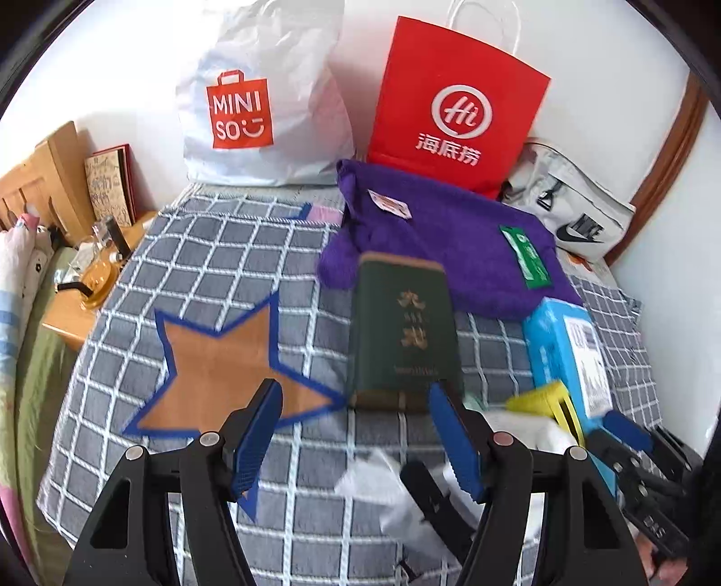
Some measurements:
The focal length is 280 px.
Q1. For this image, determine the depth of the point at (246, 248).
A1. 28.7 cm.

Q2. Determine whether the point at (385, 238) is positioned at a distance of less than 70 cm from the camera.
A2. yes

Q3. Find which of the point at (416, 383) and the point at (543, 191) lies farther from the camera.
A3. The point at (543, 191), it's more distant.

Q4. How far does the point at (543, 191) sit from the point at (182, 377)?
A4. Just about 56.9 cm.

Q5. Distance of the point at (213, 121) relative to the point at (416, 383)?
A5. Roughly 35.7 cm in a straight line.

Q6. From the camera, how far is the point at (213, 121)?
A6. Roughly 24.3 cm from the viewpoint.

